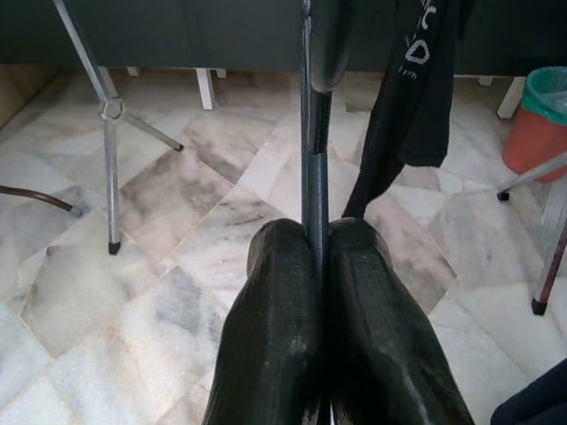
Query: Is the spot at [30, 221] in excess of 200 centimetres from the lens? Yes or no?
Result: no
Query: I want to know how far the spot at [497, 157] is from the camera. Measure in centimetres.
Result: 124.8 centimetres
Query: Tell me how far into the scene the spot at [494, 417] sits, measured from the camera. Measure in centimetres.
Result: 72.0 centimetres
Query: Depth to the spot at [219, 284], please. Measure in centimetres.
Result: 95.3 centimetres
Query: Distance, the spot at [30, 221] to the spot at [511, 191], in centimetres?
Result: 146.1 centimetres
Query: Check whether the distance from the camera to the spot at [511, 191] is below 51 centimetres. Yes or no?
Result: no
